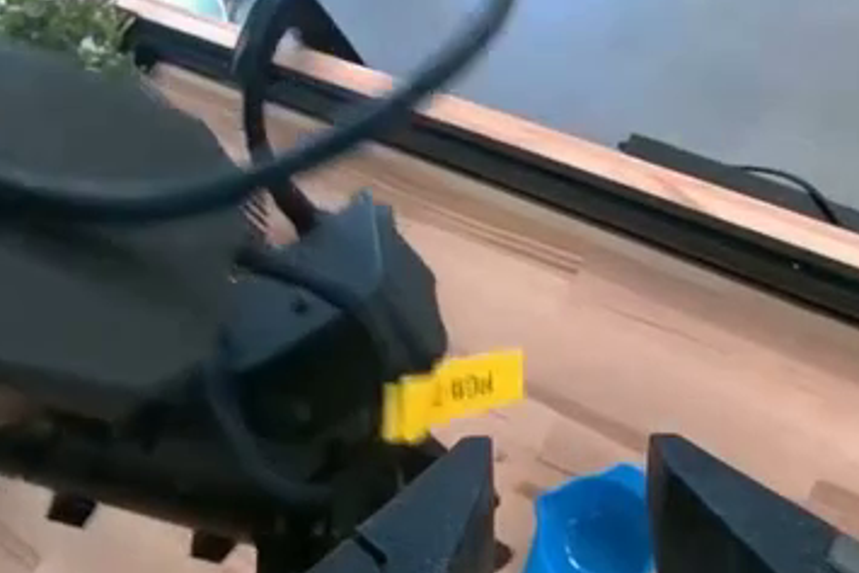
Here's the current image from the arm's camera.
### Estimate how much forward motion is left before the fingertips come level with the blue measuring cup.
0.191 m

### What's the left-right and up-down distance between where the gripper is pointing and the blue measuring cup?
0.027 m to the right; 0.157 m down

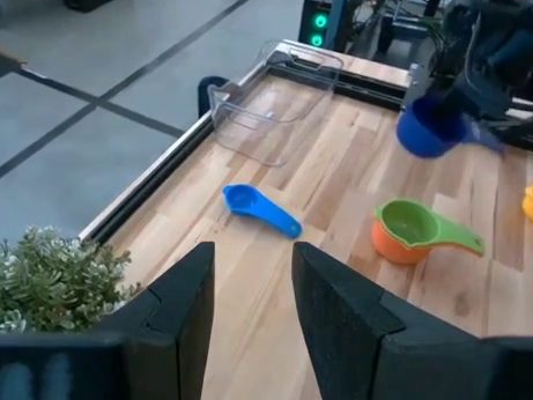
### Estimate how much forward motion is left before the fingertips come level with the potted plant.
0.126 m

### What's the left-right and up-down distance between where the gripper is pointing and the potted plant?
0.137 m to the left; 0.093 m down

